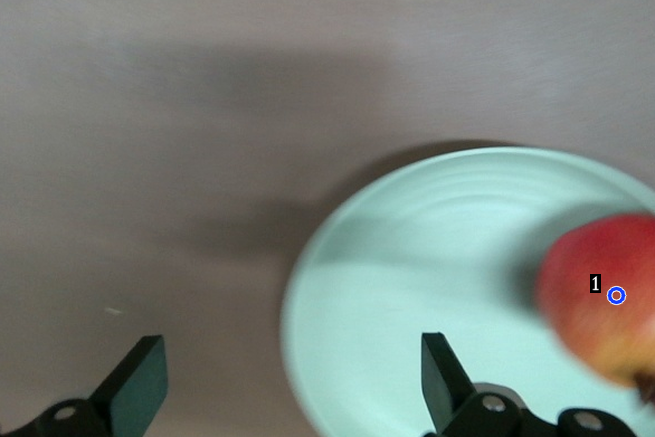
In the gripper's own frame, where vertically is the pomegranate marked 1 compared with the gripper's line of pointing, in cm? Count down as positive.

-1.0

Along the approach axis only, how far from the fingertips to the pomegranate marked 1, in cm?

2.0

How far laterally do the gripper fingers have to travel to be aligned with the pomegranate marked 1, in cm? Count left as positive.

-13.7

